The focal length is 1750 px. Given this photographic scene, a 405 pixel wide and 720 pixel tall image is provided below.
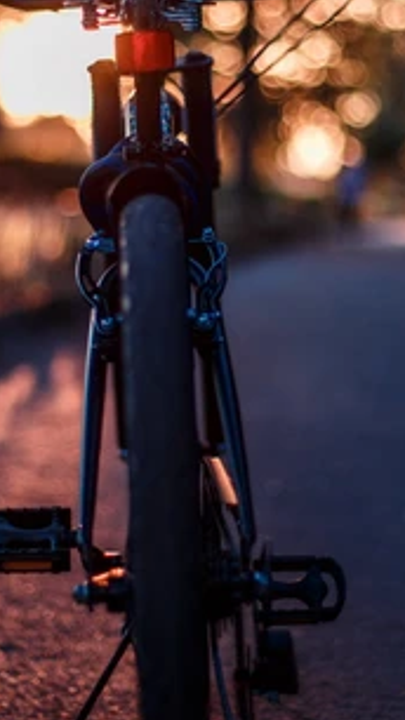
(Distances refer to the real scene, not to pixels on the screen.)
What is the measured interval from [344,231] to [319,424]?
1651 inches

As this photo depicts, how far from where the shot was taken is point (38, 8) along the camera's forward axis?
140 inches

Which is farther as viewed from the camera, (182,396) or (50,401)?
(50,401)

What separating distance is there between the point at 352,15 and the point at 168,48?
1675 inches

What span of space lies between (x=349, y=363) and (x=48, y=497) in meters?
6.13

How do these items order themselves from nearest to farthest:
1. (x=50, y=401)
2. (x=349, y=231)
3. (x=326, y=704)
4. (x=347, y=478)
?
1. (x=326, y=704)
2. (x=347, y=478)
3. (x=50, y=401)
4. (x=349, y=231)

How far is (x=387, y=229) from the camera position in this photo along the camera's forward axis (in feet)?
216

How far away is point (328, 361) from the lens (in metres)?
13.7

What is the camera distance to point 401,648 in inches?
204

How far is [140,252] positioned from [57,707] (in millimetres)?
1969

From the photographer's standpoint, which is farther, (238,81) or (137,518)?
(238,81)

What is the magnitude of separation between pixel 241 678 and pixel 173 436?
81 cm

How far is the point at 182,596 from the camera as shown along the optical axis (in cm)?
266

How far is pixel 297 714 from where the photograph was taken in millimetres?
4513

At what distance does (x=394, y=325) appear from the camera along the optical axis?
55.5 ft

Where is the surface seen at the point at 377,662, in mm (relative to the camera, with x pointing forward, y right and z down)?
(5023, 500, 860)

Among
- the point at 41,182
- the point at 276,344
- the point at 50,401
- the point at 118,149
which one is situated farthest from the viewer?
the point at 41,182

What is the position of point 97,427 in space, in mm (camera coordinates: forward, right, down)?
(3341, -199, 127)

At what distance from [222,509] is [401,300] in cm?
1753

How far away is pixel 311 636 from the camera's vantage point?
5.39 meters

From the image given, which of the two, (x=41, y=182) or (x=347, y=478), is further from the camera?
(x=41, y=182)

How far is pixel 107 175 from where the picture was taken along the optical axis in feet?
11.0

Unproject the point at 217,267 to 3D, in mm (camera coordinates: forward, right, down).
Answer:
(3443, 30, -184)
